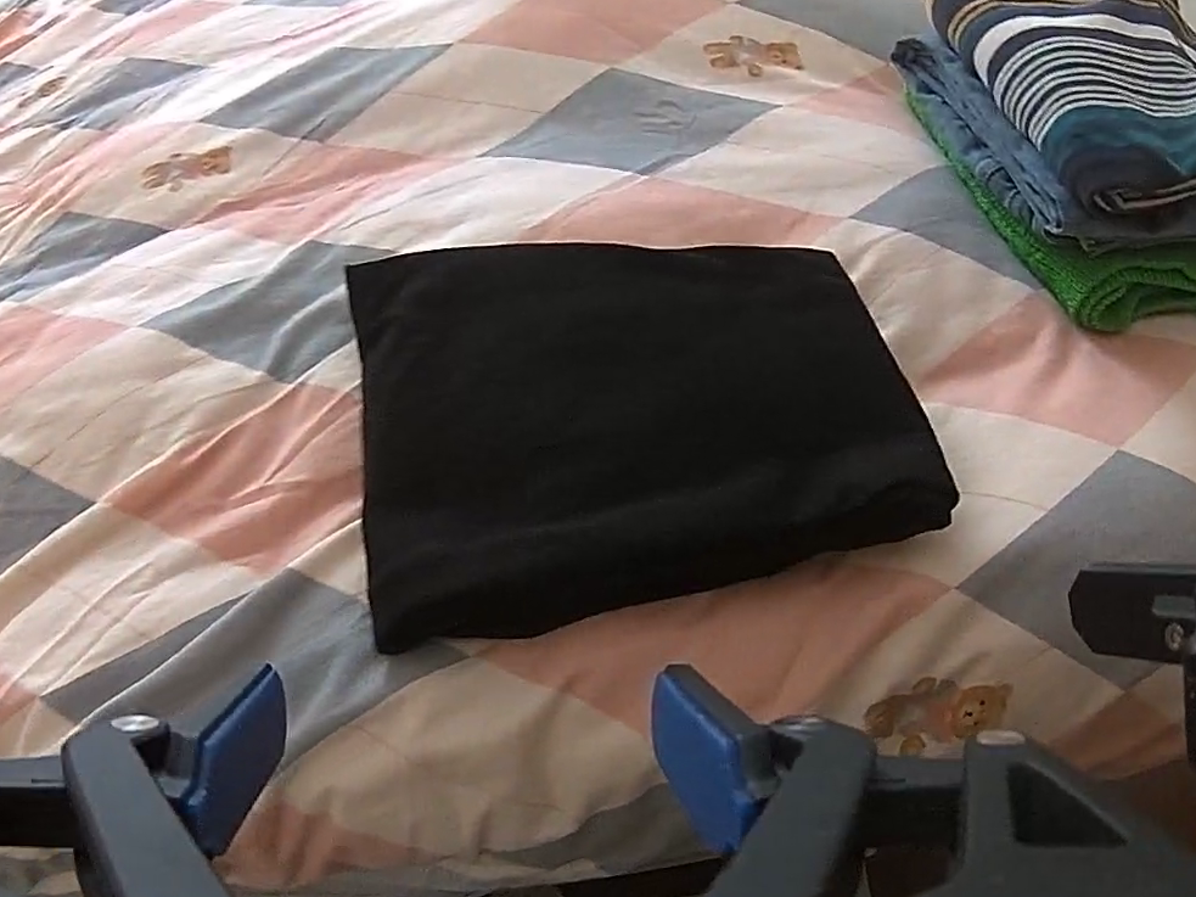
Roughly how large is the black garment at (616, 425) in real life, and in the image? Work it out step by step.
Physical size ~ 28.7 cm
Endpoints: (366, 457), (911, 389)
Size in the image = sqrt((911 - 366)**2 + (457 - 389)**2) = 549 px
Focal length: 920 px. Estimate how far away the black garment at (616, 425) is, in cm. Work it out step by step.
Distance = focal length * physical size / size in the image = 920 * 28.7 / 549 = 48.1 cm
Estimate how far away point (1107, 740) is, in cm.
40.1
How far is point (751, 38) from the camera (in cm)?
67.4
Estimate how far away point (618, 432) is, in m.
0.449
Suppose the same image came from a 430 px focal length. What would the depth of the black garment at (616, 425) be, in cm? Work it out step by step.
Distance = focal length * physical size / size in the image = 430 * 28.7 / 549 = 22.5 cm
